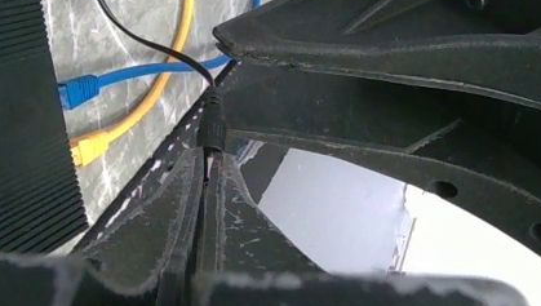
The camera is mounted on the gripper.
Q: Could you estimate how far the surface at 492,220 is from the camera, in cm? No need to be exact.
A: 19 cm
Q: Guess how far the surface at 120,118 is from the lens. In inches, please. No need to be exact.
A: 13 in
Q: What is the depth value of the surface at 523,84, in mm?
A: 153 mm
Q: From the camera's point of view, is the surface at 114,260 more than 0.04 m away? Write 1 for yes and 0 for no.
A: 1
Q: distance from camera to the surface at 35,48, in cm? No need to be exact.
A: 23 cm
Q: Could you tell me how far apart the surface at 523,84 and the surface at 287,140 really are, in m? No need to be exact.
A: 0.07 m
